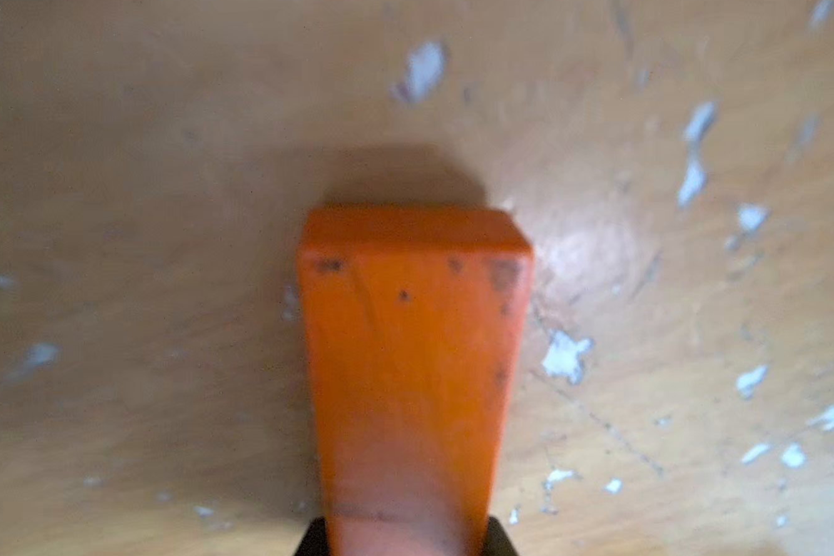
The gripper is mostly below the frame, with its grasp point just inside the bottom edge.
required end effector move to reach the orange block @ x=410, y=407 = right: 0.1 inches; up: 1.8 inches; back: 0.5 inches
